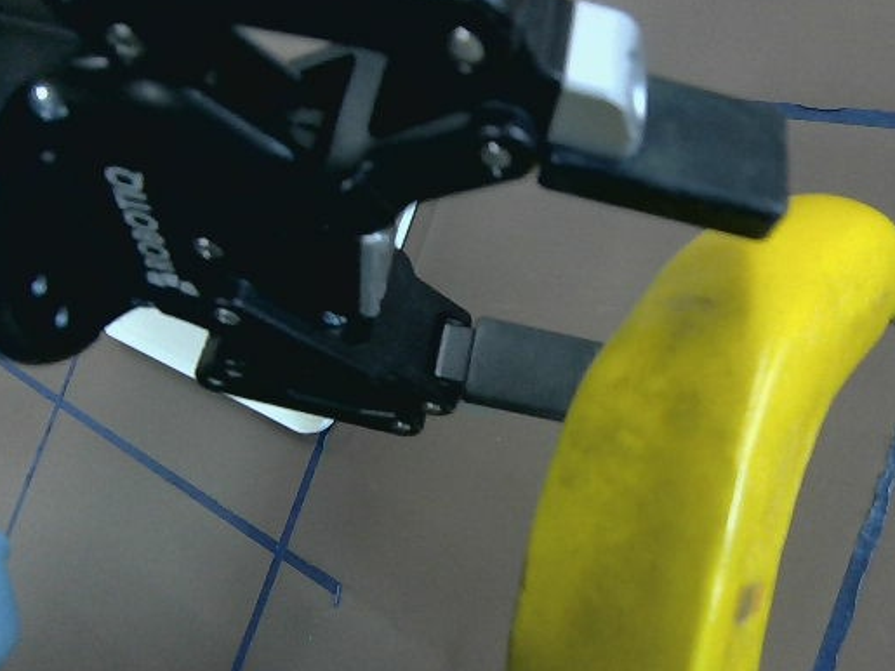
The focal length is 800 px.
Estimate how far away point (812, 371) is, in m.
0.129
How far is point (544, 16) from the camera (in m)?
0.109
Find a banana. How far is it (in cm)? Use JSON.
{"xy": [701, 407], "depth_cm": 12.0}
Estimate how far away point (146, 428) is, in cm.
76.3
